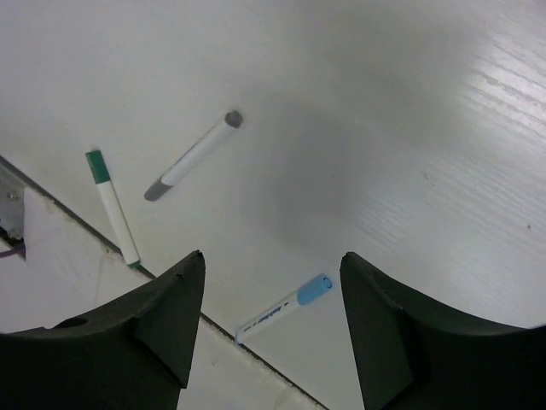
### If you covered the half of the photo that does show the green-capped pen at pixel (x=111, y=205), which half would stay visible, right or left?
Right.

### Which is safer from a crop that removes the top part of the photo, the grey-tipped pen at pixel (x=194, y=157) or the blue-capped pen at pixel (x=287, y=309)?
The blue-capped pen.

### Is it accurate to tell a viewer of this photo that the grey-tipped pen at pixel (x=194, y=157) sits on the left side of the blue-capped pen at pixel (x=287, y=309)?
Yes.

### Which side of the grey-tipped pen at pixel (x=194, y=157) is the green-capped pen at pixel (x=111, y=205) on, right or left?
Left.

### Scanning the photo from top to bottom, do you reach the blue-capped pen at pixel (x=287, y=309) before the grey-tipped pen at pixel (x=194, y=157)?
No.

